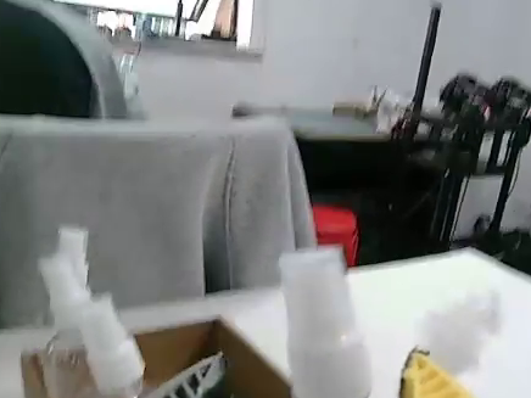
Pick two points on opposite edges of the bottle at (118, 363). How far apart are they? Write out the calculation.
Actual span ≈ 2.4 cm
Opposite edges: (89, 365), (144, 363)
Span in the image = √((144 − 89)² + (365 − 363)²) = 55 px
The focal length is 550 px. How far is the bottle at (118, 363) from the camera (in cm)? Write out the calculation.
Distance from the camera = focal length × actual span ÷ span in the image = 550 × 2.4 ÷ 55 = 24.0 cm
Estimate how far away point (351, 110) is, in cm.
232.0
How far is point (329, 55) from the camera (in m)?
2.374
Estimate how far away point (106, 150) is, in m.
0.458
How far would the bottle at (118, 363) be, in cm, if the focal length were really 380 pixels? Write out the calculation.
Distance from the camera = focal length × actual span ÷ span in the image = 380 × 2.4 ÷ 55 = 16.6 cm
